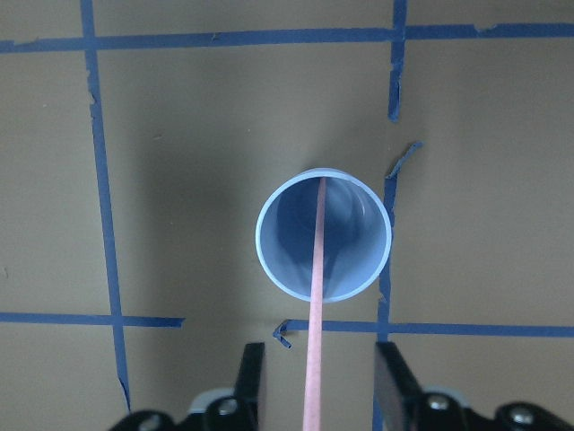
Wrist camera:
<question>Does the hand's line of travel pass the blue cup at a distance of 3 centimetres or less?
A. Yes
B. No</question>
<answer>B</answer>
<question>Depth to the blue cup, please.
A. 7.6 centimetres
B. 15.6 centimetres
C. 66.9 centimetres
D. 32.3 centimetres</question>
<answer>D</answer>
